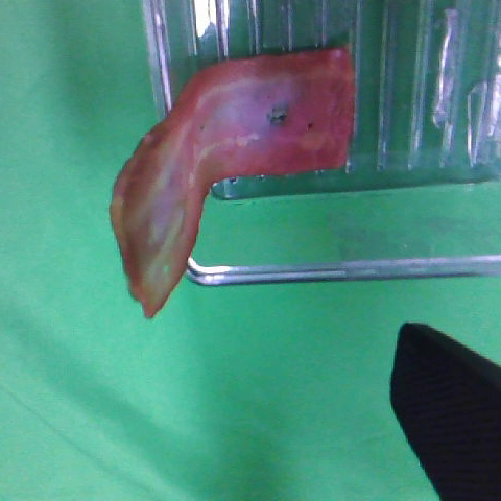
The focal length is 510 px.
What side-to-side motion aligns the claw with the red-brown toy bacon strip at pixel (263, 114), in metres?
I'd say 0.029 metres to the right.
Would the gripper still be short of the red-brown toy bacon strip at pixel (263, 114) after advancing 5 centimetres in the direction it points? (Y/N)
Y
